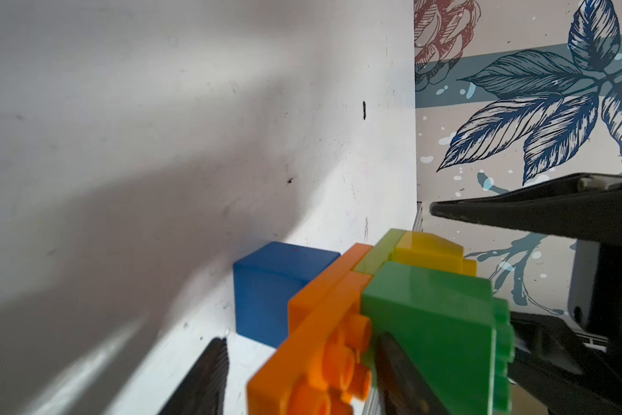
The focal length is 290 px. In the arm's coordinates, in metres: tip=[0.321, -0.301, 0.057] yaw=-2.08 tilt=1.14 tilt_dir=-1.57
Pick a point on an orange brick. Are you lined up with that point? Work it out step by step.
Orange brick: at (314, 293)
Going straight down, the gripper lands at: (299, 347)
Error right in the image ~ 0.004 m
Error up in the image ~ 0.016 m
Image right, in the arm's axes = (cos(yaw), sin(yaw)) = (cos(-2.08), sin(-2.08)) = (-0.487, -0.873)
Image up, in the arm's axes = (-sin(yaw), cos(yaw)) = (0.873, -0.487)
Move = error right * image right + error up * image up = 0.004 * (-0.487, -0.873) + 0.016 * (0.873, -0.487) = (0.012, -0.011) m
Target = tip + move = (0.321, -0.301) + (0.012, -0.011) = (0.333, -0.312) m
Distance to move = sqrt(0.012**2 + (-0.011)**2) = 0.016 m
Lined up (within 0.02 m)? 0.016 < 0.02, so yes
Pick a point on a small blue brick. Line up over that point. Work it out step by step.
Small blue brick: at (273, 273)
Going straight down, the gripper lands at: (299, 347)
Error right in the image ~ 0.018 m, ignoring height (the point only appears left of the landing spot because of the viewpoint)
Error up in the image ~ 0.016 m
Image right, in the arm's axes = (cos(yaw), sin(yaw)) = (cos(-2.08), sin(-2.08)) = (-0.487, -0.873)
Image up, in the arm's axes = (-sin(yaw), cos(yaw)) = (0.873, -0.487)
Move = error right * image right + error up * image up = 0.018 * (-0.487, -0.873) + 0.016 * (0.873, -0.487) = (0.005, -0.024) m
Target = tip + move = (0.321, -0.301) + (0.005, -0.024) = (0.326, -0.325) m
Distance to move = sqrt(0.005**2 + (-0.024)**2) = 0.025 m
Lined up before the move (within 0.02 m)? 0.025 >= 0.02, so no
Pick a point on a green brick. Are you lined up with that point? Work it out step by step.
Green brick: at (441, 313)
Going straight down, the gripper lands at: (299, 347)
Error right in the image ~ 0.009 m
Error up in the image ~ 0.015 m
Image right, in the arm's axes = (cos(yaw), sin(yaw)) = (cos(-2.08), sin(-2.08)) = (-0.487, -0.873)
Image up, in the arm's axes = (-sin(yaw), cos(yaw)) = (0.873, -0.487)
Move = error right * image right + error up * image up = 0.009 * (-0.487, -0.873) + 0.015 * (0.873, -0.487) = (0.009, -0.015) m
Target = tip + move = (0.321, -0.301) + (0.009, -0.015) = (0.330, -0.316) m
Distance to move = sqrt(0.009**2 + (-0.015)**2) = 0.017 m
Lined up (within 0.02 m)? 0.017 < 0.02, so yes
